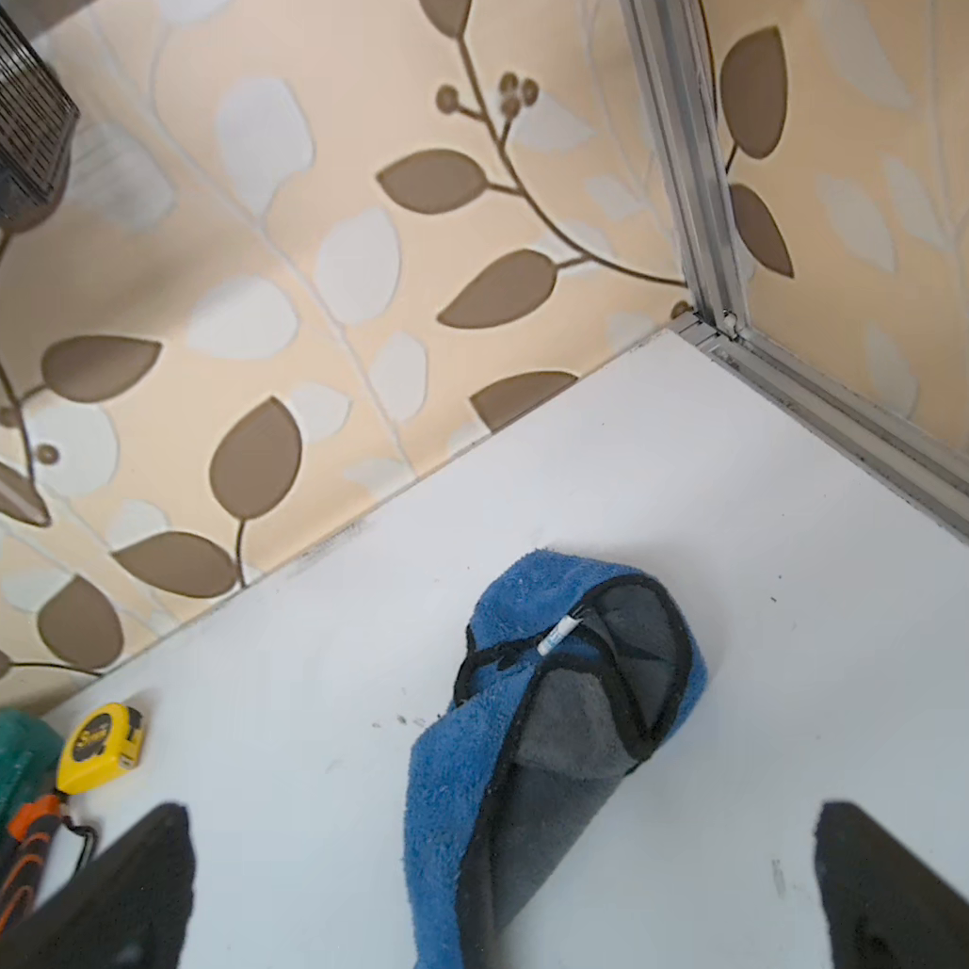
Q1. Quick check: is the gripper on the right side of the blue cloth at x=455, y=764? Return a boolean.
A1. True

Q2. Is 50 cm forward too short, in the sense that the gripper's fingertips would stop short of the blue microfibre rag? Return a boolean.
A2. False

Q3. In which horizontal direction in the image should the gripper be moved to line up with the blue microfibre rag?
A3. right

